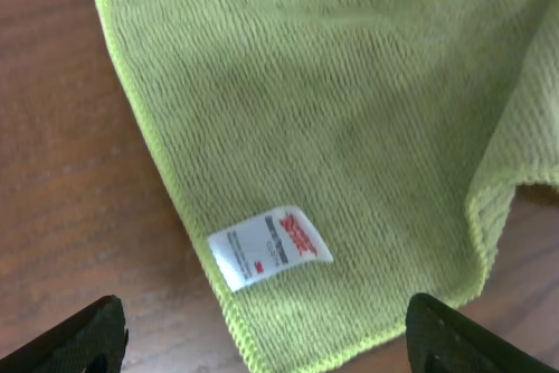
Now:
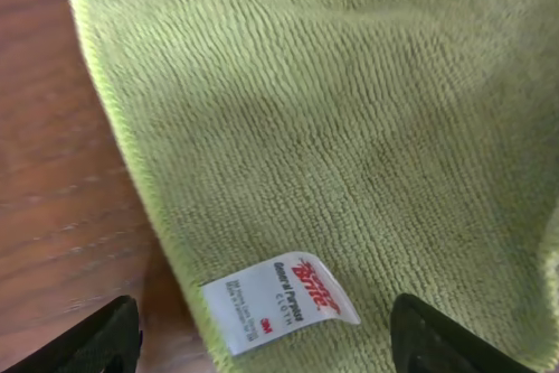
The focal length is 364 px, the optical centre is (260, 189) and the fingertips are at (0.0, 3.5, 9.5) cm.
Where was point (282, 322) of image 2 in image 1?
[271, 264]
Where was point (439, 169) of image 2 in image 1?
[396, 142]
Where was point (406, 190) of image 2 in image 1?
[369, 159]
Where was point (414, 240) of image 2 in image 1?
[375, 198]
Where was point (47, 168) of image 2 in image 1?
[78, 143]
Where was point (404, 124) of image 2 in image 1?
[367, 106]
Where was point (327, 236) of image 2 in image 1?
[306, 195]
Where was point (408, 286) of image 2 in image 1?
[371, 234]
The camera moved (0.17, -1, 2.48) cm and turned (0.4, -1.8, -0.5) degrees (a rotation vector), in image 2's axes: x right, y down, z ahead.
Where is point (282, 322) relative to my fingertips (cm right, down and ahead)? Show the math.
Match in image 1: (271, 264)
Lens distortion: small
With the camera's turn undone = (271, 264) rotated by (-0.4, 1.8, 0.5) degrees = (282, 267)
Shift in y = 267 - 322 = -55 px
Pixels from centre = 267 - 189 = 78 px
Depth = (focal length × move down - pixels from centre × move ahead) / shift = (364 × (-1) - 78 × 2.48) / (-55) = (-364 - 193.44) / (-55) = -557.44 / (-55) = 10.1 cm
Right of the camera = (x - centre x) × depth / focal length = (282 - 260) × 10.1 / 364 = 0.6 cm
Down from the camera = (y - centre y) × depth / focal length = (322 - 189) × 10.1 / 364 = 3.7 cm
Offset = (right, down, depth) - fingertips = (0.6, 3.7, 10.1) - (0.0, 3.5, 9.5) = (0.6, 0.2, 0.6) cm
Between the fingers? yes
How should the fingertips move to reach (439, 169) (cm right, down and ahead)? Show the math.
Match in image 1: (396, 142)
Lens distortion: small
With the camera's turn undone = (396, 142) rotated by (-0.4, 1.8, 0.5) degrees = (409, 145)
Shift in x = 409 - 439 = -30 px
Pixels from centre = 409 - 260 = 149 px
Depth = (focal length × move right - pixels from centre × move ahead) / shift = (364 × 0.17 - 149 × 2.48) / (-30) = (61.88 - 369.52) / (-30) = -307.64 / (-30) = 10.3 cm
Right of the camera = (x - centre x) × depth / focal length = (439 - 260) × 10.3 / 364 = 5.1 cm
Down from the camera = (y - centre y) × depth / focal length = (169 - 189) × 10.3 / 364 = -0.6 cm
Offset = (right, down, depth) - fingertips = (5.1, -0.6, 10.3) - (0.0, 3.5, 9.5) = (5.1, -4.1, 0.8) cm
Between the fingers? no
